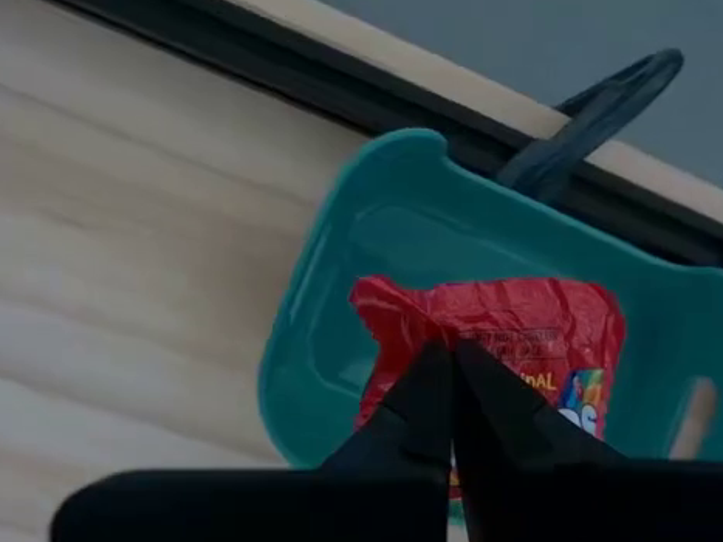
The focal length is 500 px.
how far away is point (342,364) from the camera in this shot
Use inches.
=> 7.8
Let me know the depth of point (236,308). Use inches.
=> 7.7
is point (445,367) closer than 8.2 in to the camera
=> yes
How far is point (135,79) from where the picture was taken? Use inches.
=> 7.5
Distance of point (445,367) relative to point (342,364)? Use inches.
=> 4.5
